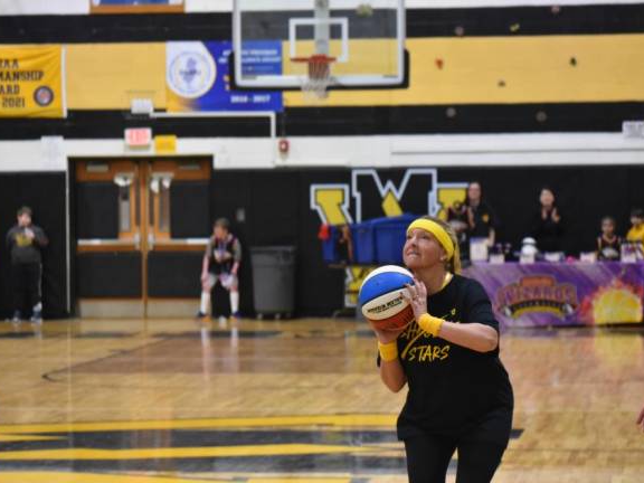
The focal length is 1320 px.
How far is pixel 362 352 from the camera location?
59.8ft

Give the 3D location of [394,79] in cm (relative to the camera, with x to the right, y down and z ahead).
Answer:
(111, -249, 2035)

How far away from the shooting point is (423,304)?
6066 millimetres

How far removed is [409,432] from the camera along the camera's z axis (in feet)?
20.1

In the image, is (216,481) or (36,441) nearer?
(216,481)

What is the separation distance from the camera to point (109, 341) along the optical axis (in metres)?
20.6

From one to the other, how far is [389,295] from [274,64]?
47.8ft

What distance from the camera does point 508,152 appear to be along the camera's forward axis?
24.6 meters

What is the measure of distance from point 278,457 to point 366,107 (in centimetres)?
1555

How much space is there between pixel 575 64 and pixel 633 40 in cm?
112

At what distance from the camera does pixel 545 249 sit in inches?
911

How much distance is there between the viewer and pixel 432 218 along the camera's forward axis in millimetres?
6422

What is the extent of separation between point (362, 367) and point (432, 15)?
10246 millimetres

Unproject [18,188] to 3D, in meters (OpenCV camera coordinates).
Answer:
(-5.91, -1.03, 25.65)

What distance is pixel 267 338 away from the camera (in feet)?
68.5

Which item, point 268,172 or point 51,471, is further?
point 268,172

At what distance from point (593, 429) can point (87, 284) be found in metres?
16.2

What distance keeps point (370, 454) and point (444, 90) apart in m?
15.3

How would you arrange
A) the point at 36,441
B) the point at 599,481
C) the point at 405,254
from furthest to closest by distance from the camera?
the point at 36,441
the point at 599,481
the point at 405,254

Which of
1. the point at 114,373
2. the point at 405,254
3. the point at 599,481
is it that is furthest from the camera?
the point at 114,373

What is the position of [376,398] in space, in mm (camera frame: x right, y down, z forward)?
(548, 1589, 13348)

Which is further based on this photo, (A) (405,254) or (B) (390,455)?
(B) (390,455)

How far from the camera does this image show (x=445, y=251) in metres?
6.32
